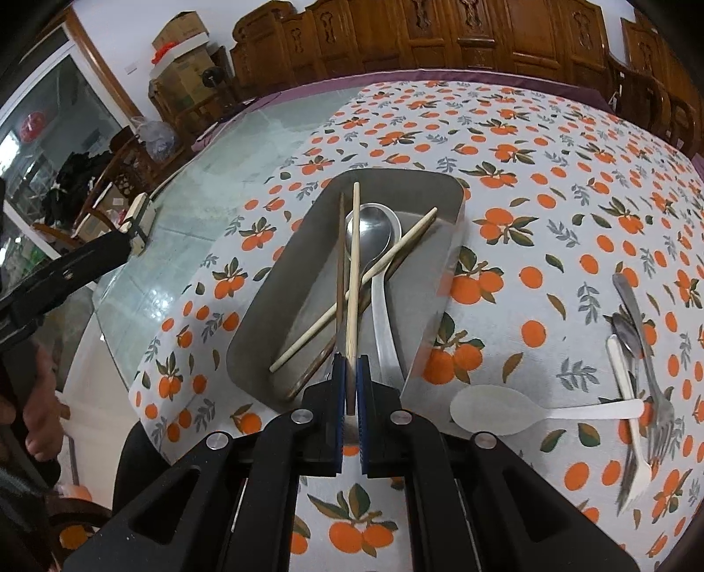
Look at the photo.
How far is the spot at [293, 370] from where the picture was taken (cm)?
about 21.1cm
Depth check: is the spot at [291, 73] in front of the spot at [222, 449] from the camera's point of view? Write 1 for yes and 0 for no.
0
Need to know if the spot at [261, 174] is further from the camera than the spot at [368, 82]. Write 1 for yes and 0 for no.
0
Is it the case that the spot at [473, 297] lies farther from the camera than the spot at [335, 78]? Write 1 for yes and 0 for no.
0
